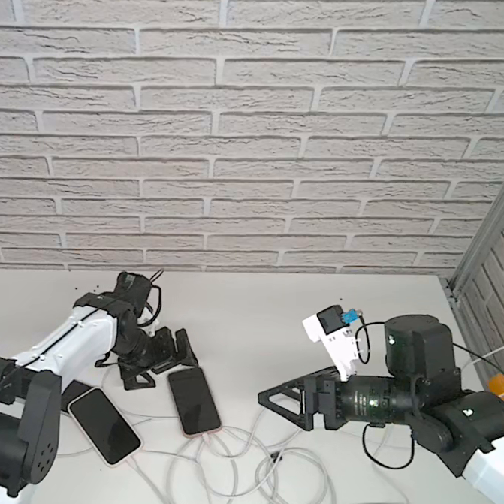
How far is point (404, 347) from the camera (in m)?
0.591
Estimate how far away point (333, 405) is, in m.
0.635
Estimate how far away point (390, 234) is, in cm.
116.9
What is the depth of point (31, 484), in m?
0.587
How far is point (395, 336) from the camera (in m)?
0.596
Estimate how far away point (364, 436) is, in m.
0.665
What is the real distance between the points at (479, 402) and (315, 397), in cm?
16.8
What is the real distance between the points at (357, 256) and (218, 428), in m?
0.539
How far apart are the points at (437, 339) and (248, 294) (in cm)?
66.3
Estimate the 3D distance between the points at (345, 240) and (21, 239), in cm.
70.4
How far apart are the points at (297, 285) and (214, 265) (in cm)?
19.6
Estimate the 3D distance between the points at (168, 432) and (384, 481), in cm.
37.9
